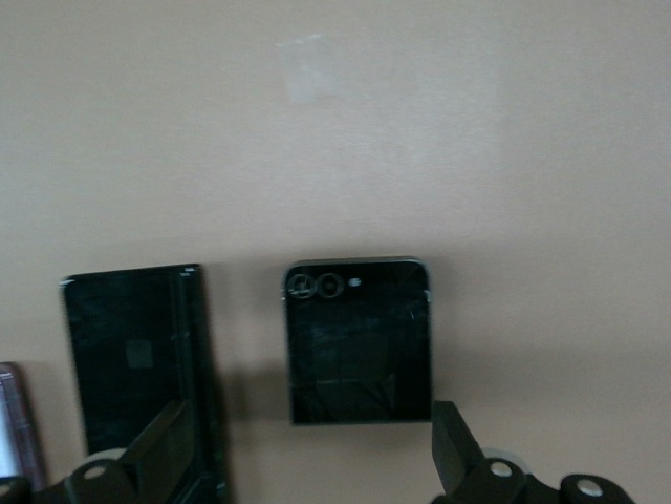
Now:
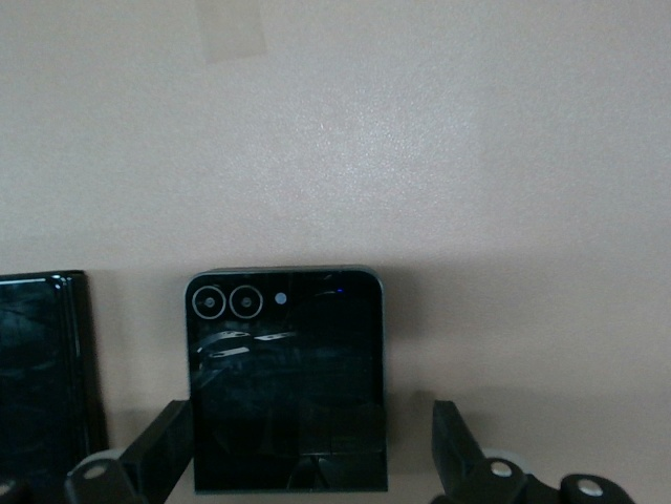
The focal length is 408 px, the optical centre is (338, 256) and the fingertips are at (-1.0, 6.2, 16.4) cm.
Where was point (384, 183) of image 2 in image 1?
[427, 193]
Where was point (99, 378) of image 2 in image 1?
[212, 344]
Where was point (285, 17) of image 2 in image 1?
[350, 67]
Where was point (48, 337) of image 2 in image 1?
[181, 314]
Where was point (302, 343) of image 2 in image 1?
[371, 315]
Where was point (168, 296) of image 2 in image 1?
[263, 281]
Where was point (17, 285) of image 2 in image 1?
[154, 276]
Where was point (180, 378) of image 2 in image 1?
[276, 343]
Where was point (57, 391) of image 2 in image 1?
[188, 353]
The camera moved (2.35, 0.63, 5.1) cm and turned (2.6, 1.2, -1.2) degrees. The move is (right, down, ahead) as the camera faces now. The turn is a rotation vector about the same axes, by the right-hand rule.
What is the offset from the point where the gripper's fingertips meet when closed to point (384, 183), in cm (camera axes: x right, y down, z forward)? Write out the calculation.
Match in image 1: (427, 193)
Lens distortion: small
With the camera's turn undone = (427, 193) rotated by (-2.6, -1.2, 1.2) degrees = (419, 214)
Shift in x = 419 − 384 = 35 px
Pixels from centre = 419 − 338 = 81 px
Depth = (focal length × move right − pixels from centre × move ahead) / shift = (408 × 2.35 − 81 × 5.1) / 35 = (958.8 − 413.1) / 35 = 545.7 / 35 = 15.6 cm
Right of the camera = (x − centre x) × depth / focal length = (384 − 338) × 15.6 / 408 = 1.8 cm
Down from the camera = (y − centre y) × depth / focal length = (183 − 256) × 15.6 / 408 = -2.8 cm
Offset = (right, down, depth) − fingertips = (1.8, -2.8, 15.6) − (-1.0, 6.2, 16.4) = (2.8, -9.0, -0.8) cm
Between the fingers? no
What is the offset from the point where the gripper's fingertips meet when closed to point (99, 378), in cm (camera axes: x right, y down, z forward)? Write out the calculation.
Match in image 1: (212, 344)
Lens distortion: small
With the camera's turn undone = (212, 344) rotated by (-2.6, -1.2, 1.2) degrees = (199, 361)
Shift in x = 199 − 99 = 100 px
Pixels from centre = 199 − 338 = -139 px
Depth = (focal length × move right − pixels from centre × move ahead) / shift = (408 × 2.35 − (-139) × 5.1) / 100 = (958.8 − (-708.9)) / 100 = 1667.7 / 100 = 16.7 cm
Right of the camera = (x − centre x) × depth / focal length = (99 − 338) × 16.7 / 408 = -9.8 cm
Down from the camera = (y − centre y) × depth / focal length = (378 − 256) × 16.7 / 408 = 5.0 cm
Offset = (right, down, depth) − fingertips = (-9.8, 5.0, 16.7) − (-1.0, 6.2, 16.4) = (-8.8, -1.2, 0.3) cm
Between the fingers? no
